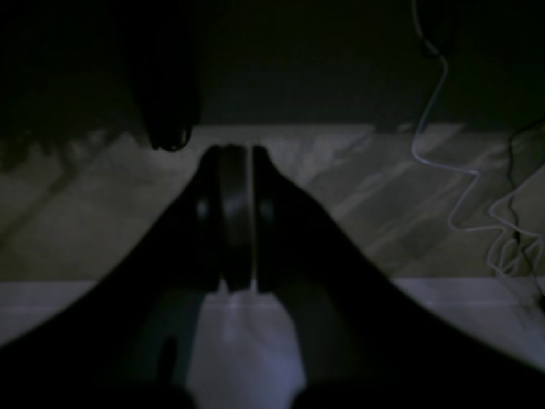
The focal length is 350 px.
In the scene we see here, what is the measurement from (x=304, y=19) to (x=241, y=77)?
0.454 feet

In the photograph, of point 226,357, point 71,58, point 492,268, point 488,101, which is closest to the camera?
point 71,58

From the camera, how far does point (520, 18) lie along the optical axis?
594 millimetres

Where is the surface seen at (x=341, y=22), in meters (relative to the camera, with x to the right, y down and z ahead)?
(0.111, -0.297, 0.566)

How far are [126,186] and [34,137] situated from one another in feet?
0.664

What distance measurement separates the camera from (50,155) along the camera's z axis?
0.683m

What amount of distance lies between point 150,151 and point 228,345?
518 mm

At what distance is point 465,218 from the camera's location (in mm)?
932

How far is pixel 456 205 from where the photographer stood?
2.936 ft

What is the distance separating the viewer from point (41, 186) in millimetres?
733

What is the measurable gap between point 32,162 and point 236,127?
0.439 m

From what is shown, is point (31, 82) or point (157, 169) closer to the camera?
point (31, 82)

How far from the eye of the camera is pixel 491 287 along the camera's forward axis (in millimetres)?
1080

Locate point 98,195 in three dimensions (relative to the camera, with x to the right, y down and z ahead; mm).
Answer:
(-401, -20, 768)

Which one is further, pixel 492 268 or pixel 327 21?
pixel 492 268

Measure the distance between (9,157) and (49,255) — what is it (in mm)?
321

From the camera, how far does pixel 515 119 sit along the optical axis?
2.404 feet

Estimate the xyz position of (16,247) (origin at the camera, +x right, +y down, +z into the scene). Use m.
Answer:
(-0.669, 0.114, 0.855)

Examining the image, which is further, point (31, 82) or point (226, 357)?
point (226, 357)

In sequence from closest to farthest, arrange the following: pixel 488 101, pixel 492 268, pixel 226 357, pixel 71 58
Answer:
1. pixel 71 58
2. pixel 488 101
3. pixel 226 357
4. pixel 492 268

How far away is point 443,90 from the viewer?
672mm

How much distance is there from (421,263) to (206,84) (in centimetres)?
81.5

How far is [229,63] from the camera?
591mm
